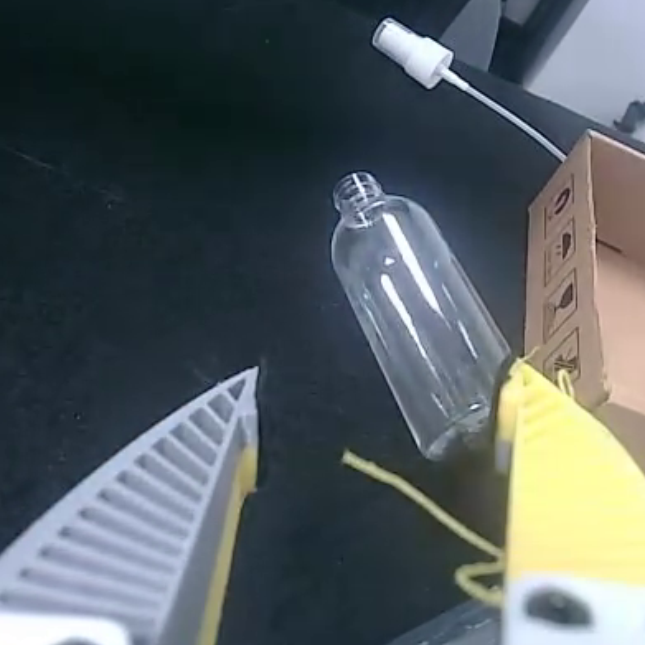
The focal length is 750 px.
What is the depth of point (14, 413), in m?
0.215
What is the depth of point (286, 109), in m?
0.350
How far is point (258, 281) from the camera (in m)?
0.278
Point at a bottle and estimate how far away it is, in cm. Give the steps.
Position in the image: (441, 352)
Endpoints: (365, 331), (468, 282)
Span in the image = √((468 - 365)² + (331 - 282)²) = 114 px
Real span ≈ 3.9 cm
Depth = focal length × real span / span in the image = 750 × 3.9 / 114 = 25.7 cm
